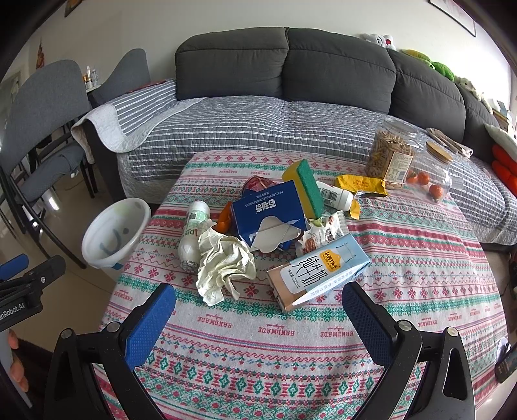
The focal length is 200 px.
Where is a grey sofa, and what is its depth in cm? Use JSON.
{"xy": [291, 81], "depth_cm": 73.8}
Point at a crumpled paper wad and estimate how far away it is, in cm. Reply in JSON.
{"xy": [223, 265], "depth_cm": 22.8}
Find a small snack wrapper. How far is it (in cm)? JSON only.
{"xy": [326, 229], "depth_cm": 28.1}
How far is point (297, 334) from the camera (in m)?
0.197
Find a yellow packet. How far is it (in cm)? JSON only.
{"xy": [360, 184], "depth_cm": 36.6}
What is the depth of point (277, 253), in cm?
27.5
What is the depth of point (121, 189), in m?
0.686
